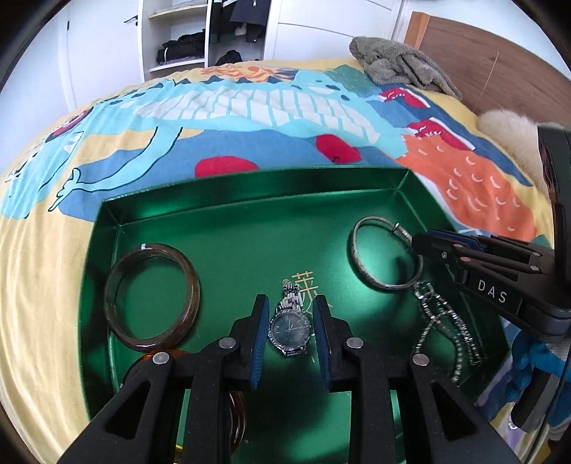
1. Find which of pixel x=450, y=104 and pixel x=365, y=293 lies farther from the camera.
pixel x=450, y=104
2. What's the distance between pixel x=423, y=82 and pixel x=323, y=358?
0.644 metres
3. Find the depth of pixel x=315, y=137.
0.246 metres
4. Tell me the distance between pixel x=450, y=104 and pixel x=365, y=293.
0.567 metres
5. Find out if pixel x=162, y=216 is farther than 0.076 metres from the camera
yes
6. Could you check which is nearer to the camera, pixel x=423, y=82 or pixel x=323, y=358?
pixel x=323, y=358
